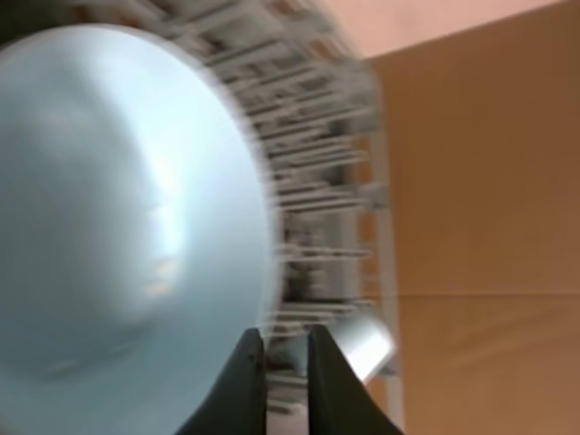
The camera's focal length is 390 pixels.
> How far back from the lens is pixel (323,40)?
39.2 centimeters from the camera.
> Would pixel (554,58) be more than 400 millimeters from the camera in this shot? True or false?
true
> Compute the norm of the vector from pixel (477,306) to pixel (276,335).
Approximately 34.9 centimeters.
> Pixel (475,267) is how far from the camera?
About 57.4 centimeters from the camera.
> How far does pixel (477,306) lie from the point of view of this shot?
It's 56.9 centimeters away.
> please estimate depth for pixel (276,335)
Maybe 37.1 centimeters.
